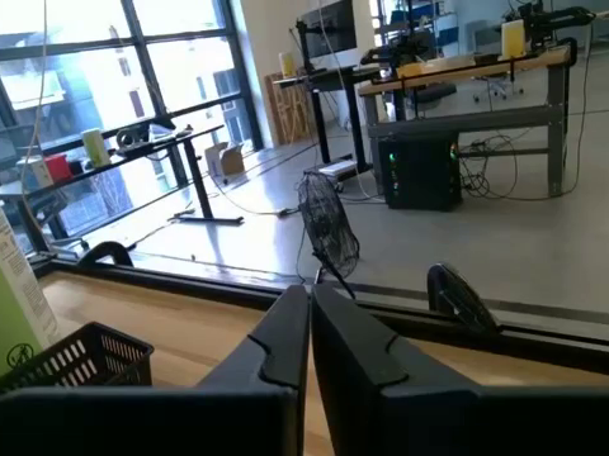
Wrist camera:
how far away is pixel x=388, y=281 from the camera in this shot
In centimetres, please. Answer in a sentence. The range from the camera to pixel x=388, y=281 is 213.1 centimetres.
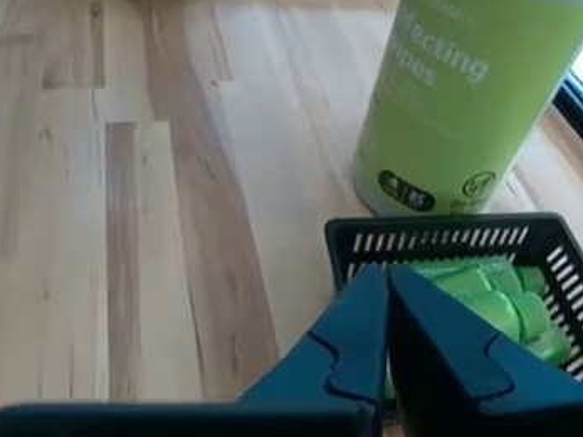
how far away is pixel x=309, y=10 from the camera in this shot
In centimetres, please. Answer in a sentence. The range from the camera to pixel x=309, y=10 is 55.0 centimetres.
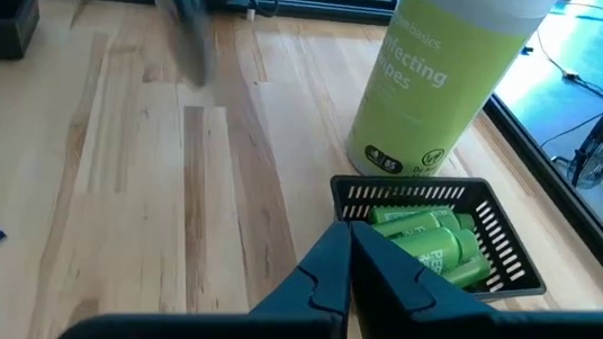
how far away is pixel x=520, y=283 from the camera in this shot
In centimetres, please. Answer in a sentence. The range from the camera to pixel x=520, y=283 is 28.4 centimetres.
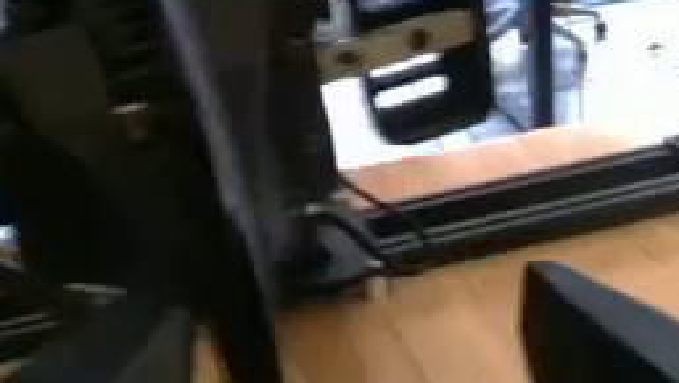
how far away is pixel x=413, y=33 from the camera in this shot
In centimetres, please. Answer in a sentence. The range from the camera to pixel x=413, y=33 is 22.2 centimetres.
